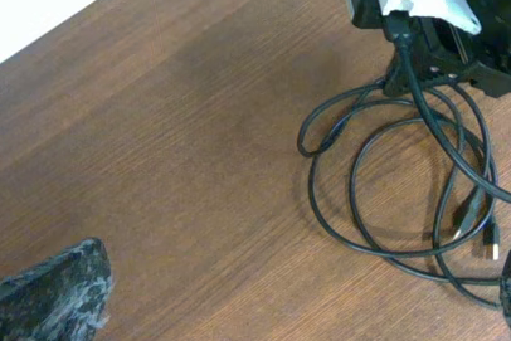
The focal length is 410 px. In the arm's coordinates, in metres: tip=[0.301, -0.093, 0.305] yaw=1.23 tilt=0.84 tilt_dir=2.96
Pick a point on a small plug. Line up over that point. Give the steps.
Small plug: at (492, 228)
Where the gripper would land: (368, 274)
Offset right in the image ≈ 0.117 m
Offset up in the image ≈ 0.041 m
Image right, in the arm's axes = (cos(yaw), sin(yaw)) = (cos(1.23), sin(1.23)) = (0.334, 0.942)
Image up, in the arm's axes = (-sin(yaw), cos(yaw)) = (-0.942, 0.334)
Move = offset right · image right + offset up · image up = 0.117 · (0.334, 0.942) + 0.041 · (-0.942, 0.334) = (0.000, 0.124) m
New position = tip + move = (0.301, -0.093) + (0.000, 0.124) = (0.301, 0.031) m
Length of the move = √(0.000² + 0.124²) = 0.124 m
Lined up before moving (within 0.02 m)? 0.124 ≥ 0.02, so no
